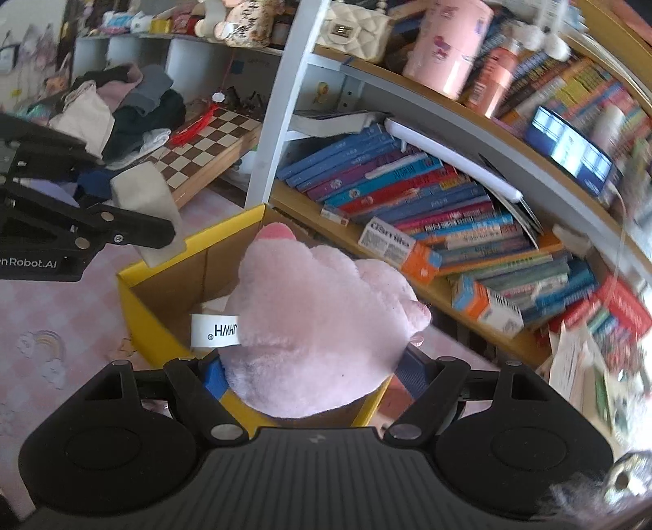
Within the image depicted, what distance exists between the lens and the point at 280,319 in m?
0.094

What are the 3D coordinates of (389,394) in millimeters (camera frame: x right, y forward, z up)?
(95, 362, -157)

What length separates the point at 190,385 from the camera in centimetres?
7.3

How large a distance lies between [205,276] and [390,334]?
29.2 centimetres

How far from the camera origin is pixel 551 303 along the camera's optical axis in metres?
0.445

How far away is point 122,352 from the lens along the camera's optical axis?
28.7 cm

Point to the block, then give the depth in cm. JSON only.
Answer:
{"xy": [143, 196], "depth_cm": 14.1}

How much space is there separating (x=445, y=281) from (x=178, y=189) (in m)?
0.494

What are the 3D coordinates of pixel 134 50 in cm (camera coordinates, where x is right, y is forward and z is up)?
(-63.1, 70.0, 76.7)

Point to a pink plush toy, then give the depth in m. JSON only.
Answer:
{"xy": [322, 322], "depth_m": 0.096}

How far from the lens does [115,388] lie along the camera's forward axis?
0.068 metres

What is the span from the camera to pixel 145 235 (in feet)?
0.465

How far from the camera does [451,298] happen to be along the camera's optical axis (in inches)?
19.43

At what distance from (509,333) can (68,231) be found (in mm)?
595

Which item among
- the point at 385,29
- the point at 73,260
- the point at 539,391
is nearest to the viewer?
the point at 539,391

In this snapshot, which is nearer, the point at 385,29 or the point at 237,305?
the point at 237,305

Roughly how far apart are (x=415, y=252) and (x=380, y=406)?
0.866ft

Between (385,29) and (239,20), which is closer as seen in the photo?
(385,29)

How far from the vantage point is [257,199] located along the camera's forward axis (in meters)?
0.550
